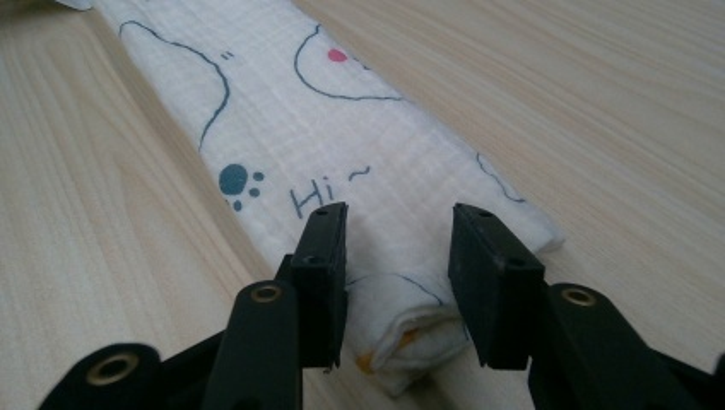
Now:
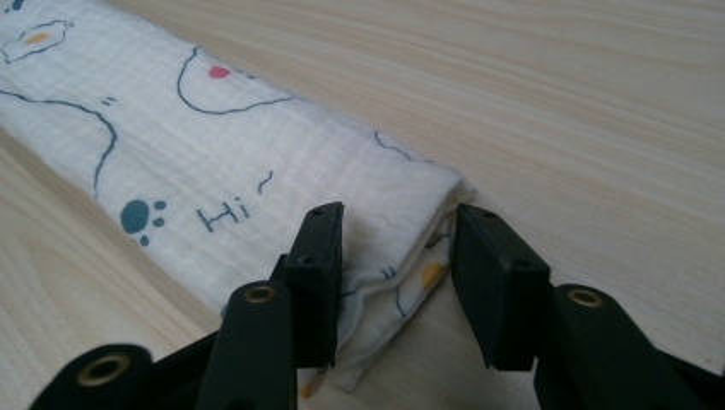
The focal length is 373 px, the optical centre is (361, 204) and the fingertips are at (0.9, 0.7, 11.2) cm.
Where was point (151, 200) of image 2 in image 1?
[251, 169]
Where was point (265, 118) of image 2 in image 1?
[374, 113]
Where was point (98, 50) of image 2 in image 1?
[227, 7]
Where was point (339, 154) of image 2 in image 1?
[439, 169]
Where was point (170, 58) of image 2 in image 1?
[292, 30]
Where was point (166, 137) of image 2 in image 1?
[273, 103]
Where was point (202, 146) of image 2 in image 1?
[305, 120]
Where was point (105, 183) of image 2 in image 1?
[212, 138]
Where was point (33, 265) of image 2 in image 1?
[121, 187]
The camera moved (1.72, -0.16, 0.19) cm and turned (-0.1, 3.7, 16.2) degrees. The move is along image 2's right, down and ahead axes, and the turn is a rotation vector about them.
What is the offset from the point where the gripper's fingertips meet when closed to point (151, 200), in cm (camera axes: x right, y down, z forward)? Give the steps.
Same point in image 1: (251, 169)
Lens distortion: small
With the camera's turn undone = (251, 169) rotated by (0.1, -3.7, -16.2) degrees = (219, 204)
Disparity in x = 219 − 151 = 68 px
Pixels from centre = 219 − 361 = -142 px
Depth = (focal length × move right − pixels from centre × move ahead) / disparity = (373 × 1.72 − (-142) × 0.19) / 68 = (641.56 − (-26.98)) / 68 = 668.54 / 68 = 9.8 cm
Right of the camera = (x − centre x) × depth / focal length = (151 − 361) × 9.8 / 373 = -5.5 cm
Down from the camera = (y − centre y) × depth / focal length = (200 − 204) × 9.8 / 373 = -0.1 cm
Offset = (right, down, depth) − fingertips = (-5.5, -0.1, 9.8) − (0.9, 0.7, 11.2) = (-6.4, -0.8, -1.4) cm
Between the fingers? no
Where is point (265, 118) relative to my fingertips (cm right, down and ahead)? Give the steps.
Same point in image 1: (374, 113)
Lens distortion: small
With the camera's turn undone = (374, 113) rotated by (0.1, -3.7, -16.2) degrees = (324, 116)
Disparity in x = 324 − 265 = 59 px
Pixels from centre = 324 − 361 = -37 px
Depth = (focal length × move right − pixels from centre × move ahead) / disparity = (373 × 1.72 − (-37) × 0.19) / 59 = (641.56 − (-7.03)) / 59 = 648.59 / 59 = 11.0 cm
Right of the camera = (x − centre x) × depth / focal length = (265 − 361) × 11.0 / 373 = -2.8 cm
Down from the camera = (y − centre y) × depth / focal length = (118 − 204) × 11.0 / 373 = -2.5 cm
Offset = (right, down, depth) − fingertips = (-2.8, -2.5, 11.0) − (0.9, 0.7, 11.2) = (-3.7, -3.2, -0.2) cm
Between the fingers? no
